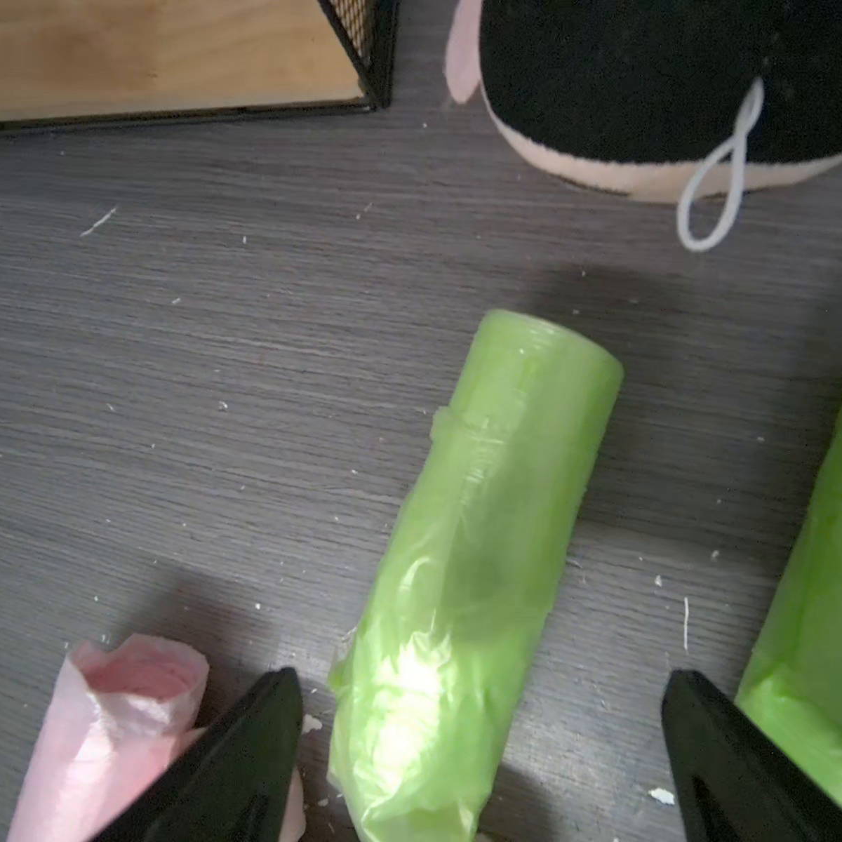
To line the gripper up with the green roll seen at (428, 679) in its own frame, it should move 1.8 cm left and 3.1 cm down.
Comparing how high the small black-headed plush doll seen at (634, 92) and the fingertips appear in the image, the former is higher.
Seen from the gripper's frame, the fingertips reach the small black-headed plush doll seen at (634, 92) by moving 3.2 cm right, 10.3 cm up and 6.6 cm forward.
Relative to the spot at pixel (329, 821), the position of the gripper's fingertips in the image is higher.
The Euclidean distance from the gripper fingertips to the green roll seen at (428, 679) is 4.5 cm.
